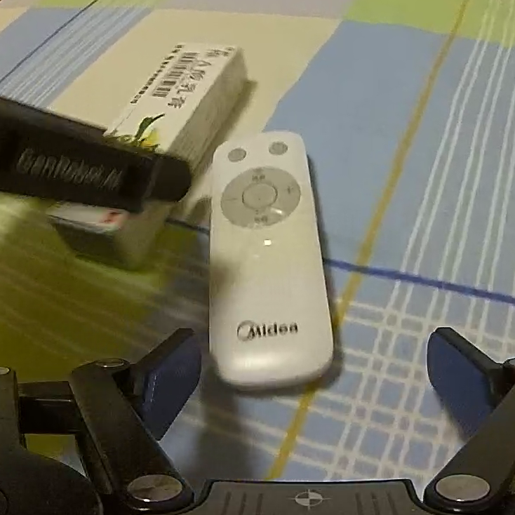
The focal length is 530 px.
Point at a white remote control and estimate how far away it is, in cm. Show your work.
Pixel: (268, 300)
Opposite edges: (209, 268), (320, 253)
Apparent size = √((320 − 209)² + (268 − 253)²) = 112 px
Real size ≈ 4.0 cm
Depth = focal length × real size ÷ apparent size = 530 × 4.0 ÷ 112 = 18.9 cm
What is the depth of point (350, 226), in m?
0.209
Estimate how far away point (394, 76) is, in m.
0.271
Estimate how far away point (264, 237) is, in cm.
19.2
